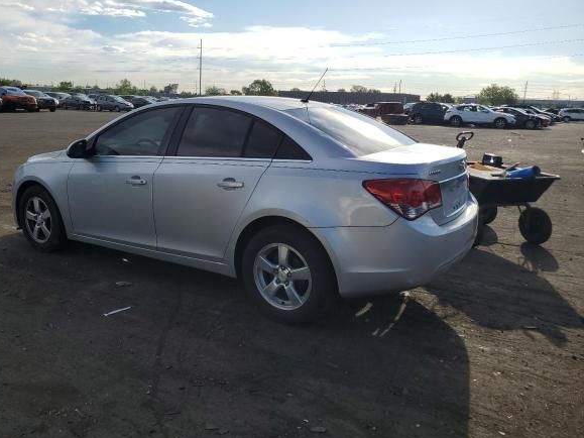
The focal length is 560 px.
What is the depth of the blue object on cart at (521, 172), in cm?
628.9
